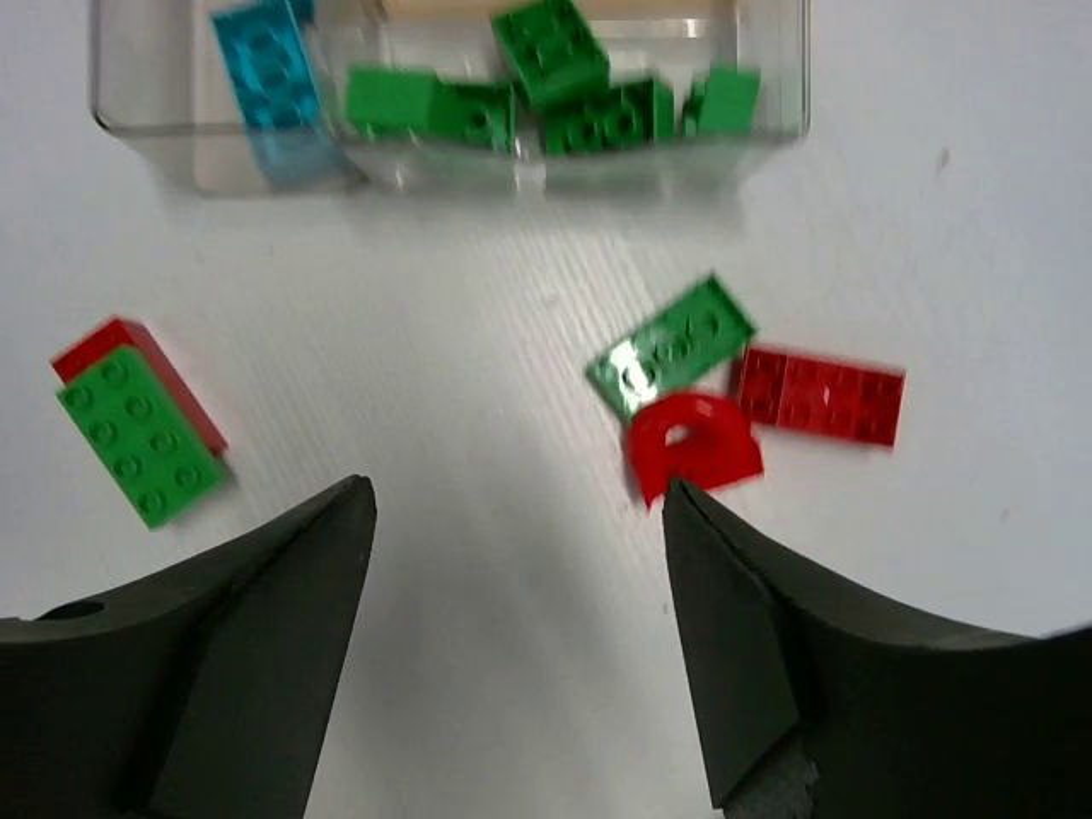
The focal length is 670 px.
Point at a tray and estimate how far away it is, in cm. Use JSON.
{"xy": [514, 168], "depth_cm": 24.9}
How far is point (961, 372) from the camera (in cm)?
27.9
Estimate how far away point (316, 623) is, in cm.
11.3
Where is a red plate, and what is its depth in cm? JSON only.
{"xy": [819, 398], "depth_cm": 25.8}
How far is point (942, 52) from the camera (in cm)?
28.3
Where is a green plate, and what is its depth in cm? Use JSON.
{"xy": [674, 347], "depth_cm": 27.2}
